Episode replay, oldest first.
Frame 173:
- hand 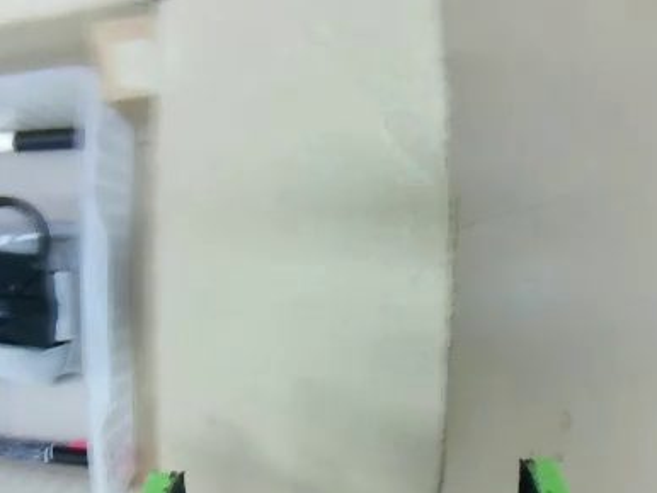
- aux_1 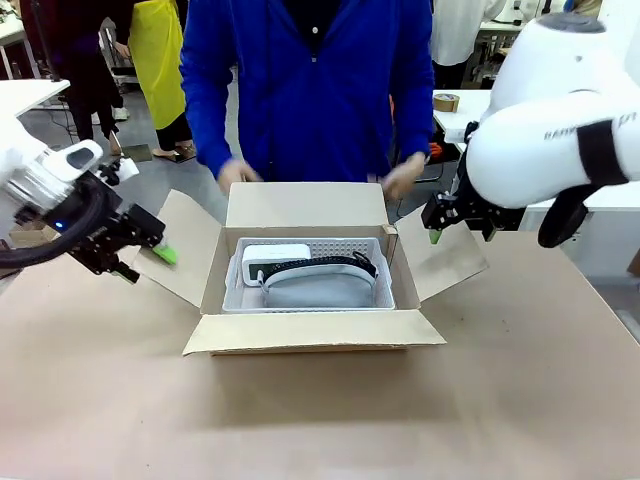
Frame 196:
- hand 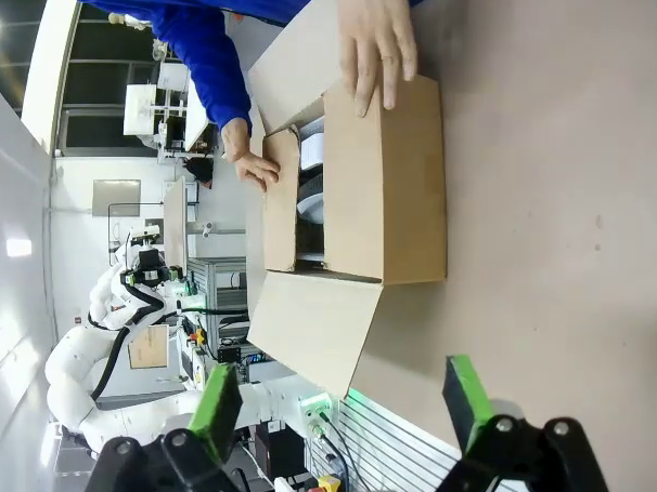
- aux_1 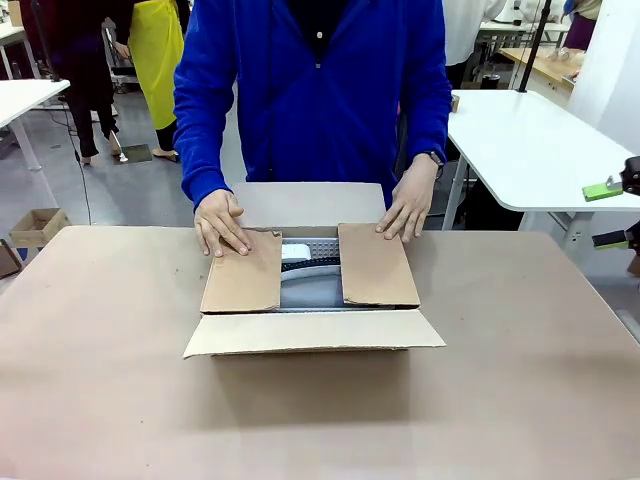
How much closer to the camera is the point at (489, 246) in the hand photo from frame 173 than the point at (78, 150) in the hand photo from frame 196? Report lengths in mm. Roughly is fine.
4461
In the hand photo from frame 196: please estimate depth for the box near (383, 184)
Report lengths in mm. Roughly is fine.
396
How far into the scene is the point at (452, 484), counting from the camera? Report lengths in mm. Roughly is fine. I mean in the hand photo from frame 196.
74
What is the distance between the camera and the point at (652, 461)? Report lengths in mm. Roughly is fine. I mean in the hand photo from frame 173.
309
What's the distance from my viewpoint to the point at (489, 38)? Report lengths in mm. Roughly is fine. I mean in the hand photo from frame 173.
313
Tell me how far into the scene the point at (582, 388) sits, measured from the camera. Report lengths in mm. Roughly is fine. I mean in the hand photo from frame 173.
311
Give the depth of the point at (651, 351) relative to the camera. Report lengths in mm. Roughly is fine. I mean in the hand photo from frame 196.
238
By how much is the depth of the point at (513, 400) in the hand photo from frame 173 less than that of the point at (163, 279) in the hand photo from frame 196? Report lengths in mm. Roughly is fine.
594
